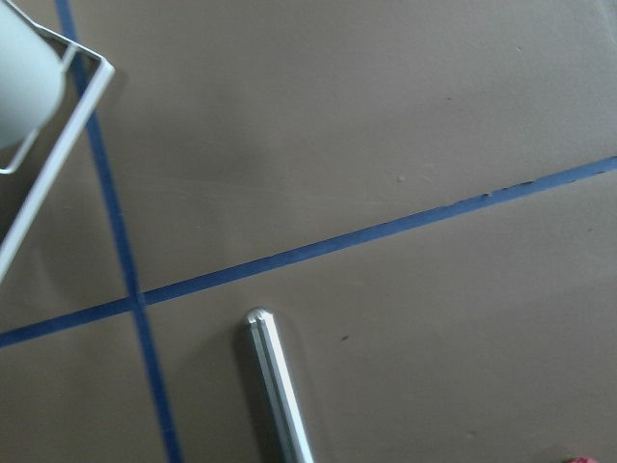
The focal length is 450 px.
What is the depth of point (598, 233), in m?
0.336
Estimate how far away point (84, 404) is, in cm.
31.3
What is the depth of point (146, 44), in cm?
33.1
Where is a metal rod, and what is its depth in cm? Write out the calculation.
Location: (287, 420)
Edge pixels: (267, 390), (291, 383)
Span in pixels = sqrt((291 - 267)^2 + (390 - 383)^2) = 25 px
Physical span ≈ 1.7 cm
Depth = focal length * physical span / span in pixels = 450 * 1.7 / 25 = 30.6 cm
